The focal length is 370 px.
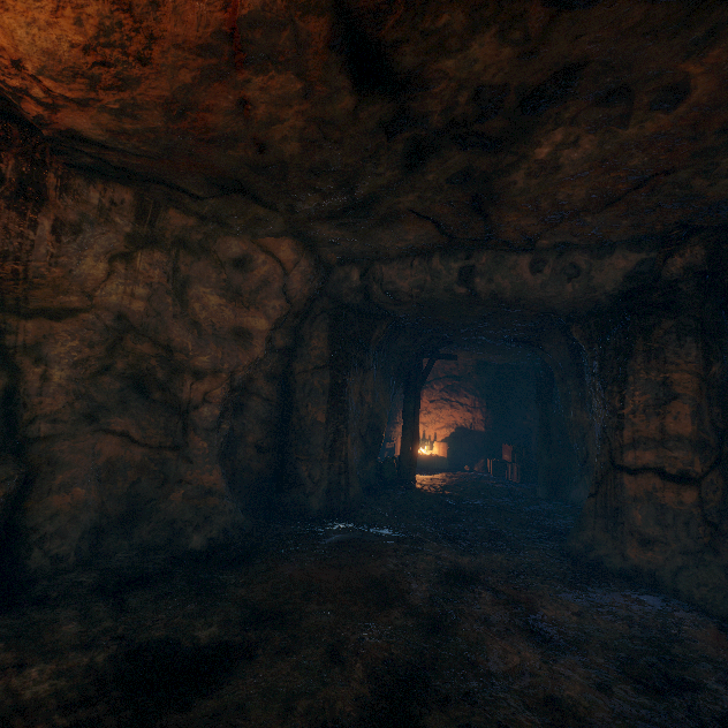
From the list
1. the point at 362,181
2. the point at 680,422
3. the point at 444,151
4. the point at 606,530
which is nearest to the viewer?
the point at 444,151

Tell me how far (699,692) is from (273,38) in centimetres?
627

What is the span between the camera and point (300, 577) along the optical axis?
453 centimetres

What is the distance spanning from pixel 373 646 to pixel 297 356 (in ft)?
18.1

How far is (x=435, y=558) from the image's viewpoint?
5.57 m

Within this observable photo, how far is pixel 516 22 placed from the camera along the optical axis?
2508mm

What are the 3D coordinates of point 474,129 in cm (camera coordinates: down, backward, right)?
(-241, -380, 113)

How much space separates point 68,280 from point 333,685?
527 centimetres

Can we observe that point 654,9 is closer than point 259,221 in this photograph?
Yes

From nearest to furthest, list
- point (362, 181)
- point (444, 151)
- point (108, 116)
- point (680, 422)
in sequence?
1. point (108, 116)
2. point (444, 151)
3. point (362, 181)
4. point (680, 422)

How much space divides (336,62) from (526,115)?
2048 millimetres

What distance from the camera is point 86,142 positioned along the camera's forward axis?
352 cm

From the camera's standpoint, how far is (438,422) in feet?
53.9

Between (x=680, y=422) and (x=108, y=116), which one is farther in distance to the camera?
(x=680, y=422)

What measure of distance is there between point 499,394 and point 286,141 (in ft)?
46.4

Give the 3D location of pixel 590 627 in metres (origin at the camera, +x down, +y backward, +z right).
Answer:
(2.99, -4.19, 2.57)

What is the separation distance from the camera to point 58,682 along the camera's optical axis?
2794mm

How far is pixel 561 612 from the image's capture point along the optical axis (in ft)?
14.5

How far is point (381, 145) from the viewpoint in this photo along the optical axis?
12.3 ft

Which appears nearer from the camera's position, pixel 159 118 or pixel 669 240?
pixel 159 118

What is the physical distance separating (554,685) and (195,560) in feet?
14.4

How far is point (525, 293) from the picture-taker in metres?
6.74

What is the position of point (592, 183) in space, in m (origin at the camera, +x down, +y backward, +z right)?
(-2.22, -4.55, 2.82)
